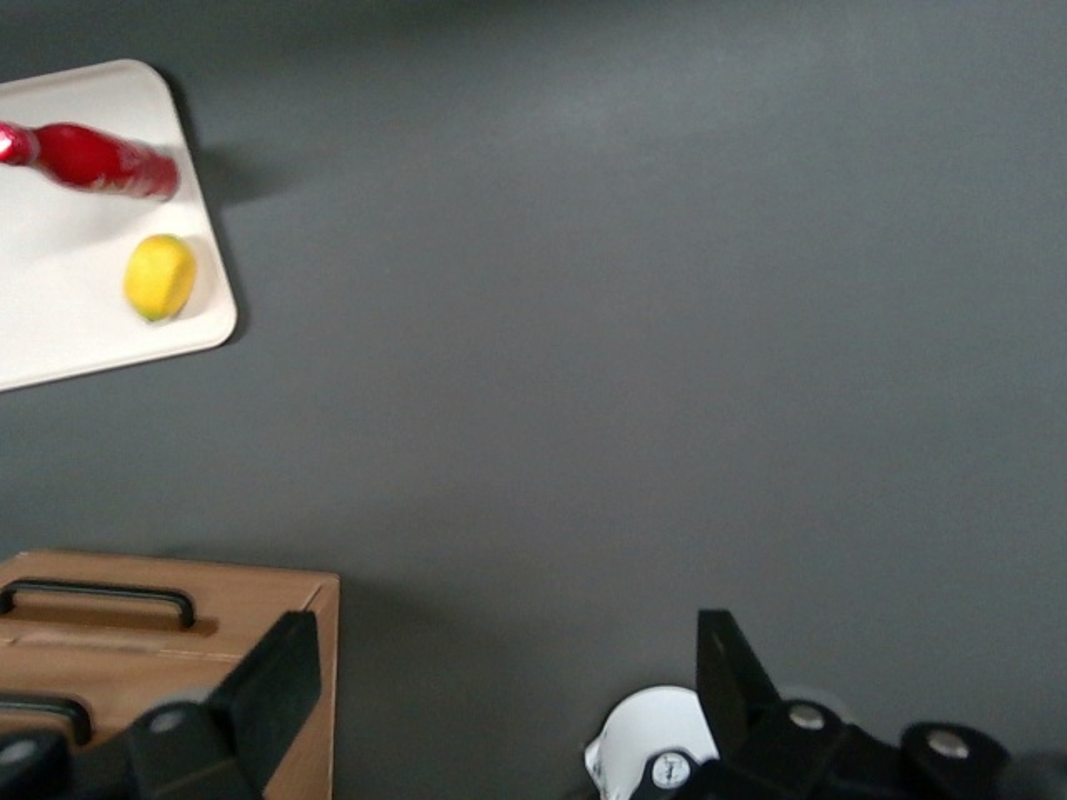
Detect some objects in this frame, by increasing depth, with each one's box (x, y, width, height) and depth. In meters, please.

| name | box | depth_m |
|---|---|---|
| red bottle | [0, 122, 178, 78] | 0.464 |
| wooden drawer box | [0, 552, 340, 248] | 0.492 |
| yellow lemon | [123, 235, 74, 87] | 0.560 |
| white tray | [0, 60, 237, 332] | 0.603 |

